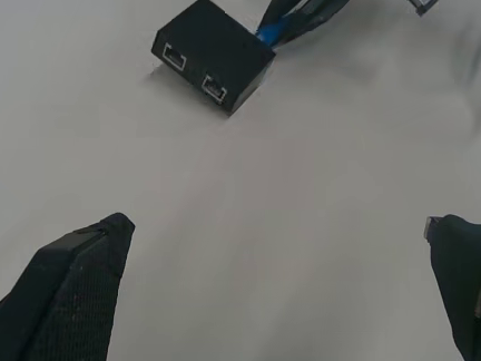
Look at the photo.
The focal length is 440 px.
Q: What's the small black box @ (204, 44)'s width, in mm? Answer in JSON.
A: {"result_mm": 59}
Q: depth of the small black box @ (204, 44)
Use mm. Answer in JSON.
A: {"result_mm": 240}
